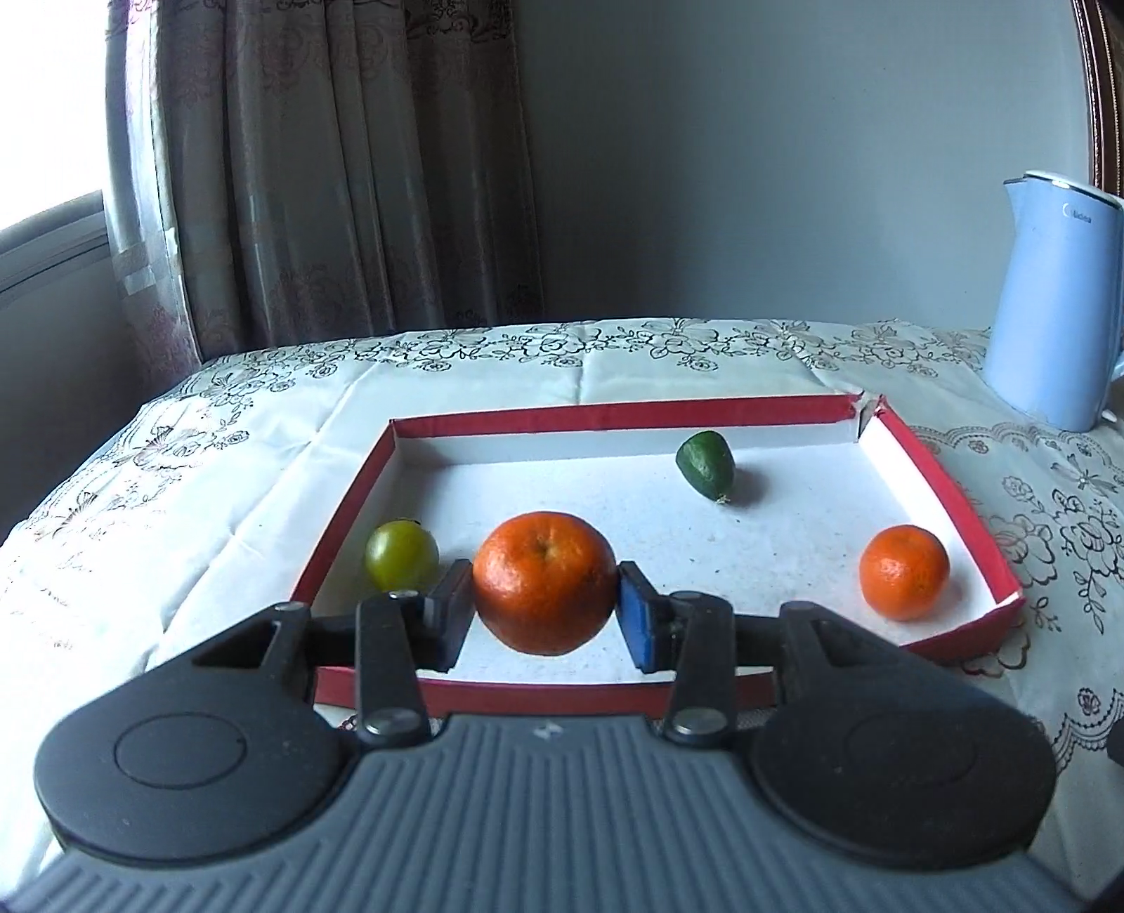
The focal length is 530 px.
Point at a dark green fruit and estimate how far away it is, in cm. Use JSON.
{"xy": [704, 464], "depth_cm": 27.0}
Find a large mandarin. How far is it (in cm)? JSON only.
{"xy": [545, 583], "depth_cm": 12.2}
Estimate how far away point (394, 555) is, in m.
0.22
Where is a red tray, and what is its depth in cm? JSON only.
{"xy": [935, 491], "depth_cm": 22.7}
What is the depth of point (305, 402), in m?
0.43
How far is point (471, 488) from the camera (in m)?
0.30
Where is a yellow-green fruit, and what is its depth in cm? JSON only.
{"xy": [401, 555], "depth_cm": 22.1}
